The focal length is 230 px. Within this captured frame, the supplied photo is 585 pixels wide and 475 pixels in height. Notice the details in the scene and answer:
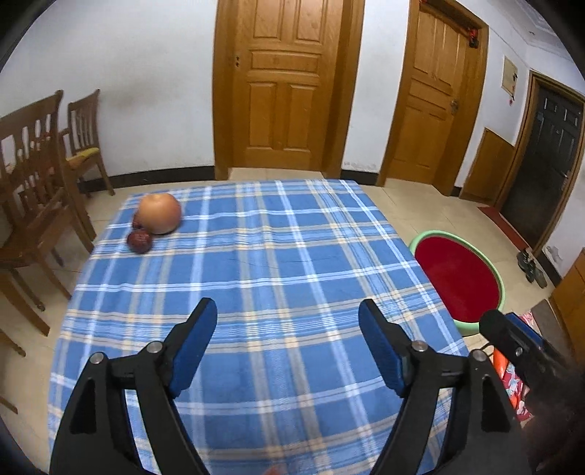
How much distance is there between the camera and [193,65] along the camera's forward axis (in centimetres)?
104.8

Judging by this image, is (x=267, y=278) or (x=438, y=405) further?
(x=267, y=278)

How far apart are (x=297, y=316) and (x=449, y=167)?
244.1 centimetres

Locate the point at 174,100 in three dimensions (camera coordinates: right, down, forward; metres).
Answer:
(-0.805, -0.989, 1.194)

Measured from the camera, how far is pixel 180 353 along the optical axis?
2.70 inches

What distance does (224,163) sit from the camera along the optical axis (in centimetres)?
163.8

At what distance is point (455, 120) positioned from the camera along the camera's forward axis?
1552mm

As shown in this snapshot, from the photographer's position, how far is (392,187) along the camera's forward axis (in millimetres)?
1863

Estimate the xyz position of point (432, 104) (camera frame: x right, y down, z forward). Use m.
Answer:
(1.339, -1.290, 1.494)

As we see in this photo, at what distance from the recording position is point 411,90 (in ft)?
4.634

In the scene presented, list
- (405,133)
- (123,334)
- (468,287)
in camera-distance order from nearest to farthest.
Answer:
(123,334) < (468,287) < (405,133)

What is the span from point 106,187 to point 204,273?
186.2cm

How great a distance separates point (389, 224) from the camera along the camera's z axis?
395mm

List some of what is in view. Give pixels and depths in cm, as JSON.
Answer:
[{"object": "bin", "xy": [461, 280], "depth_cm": 43.6}, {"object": "large orange fruit", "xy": [159, 214], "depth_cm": 30.4}, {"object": "blue plaid tablecloth", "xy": [256, 270], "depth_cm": 29.4}]

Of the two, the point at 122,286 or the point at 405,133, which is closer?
the point at 122,286

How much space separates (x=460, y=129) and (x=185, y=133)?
98.05 inches

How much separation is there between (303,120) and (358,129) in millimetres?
448

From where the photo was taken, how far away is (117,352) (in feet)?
0.581
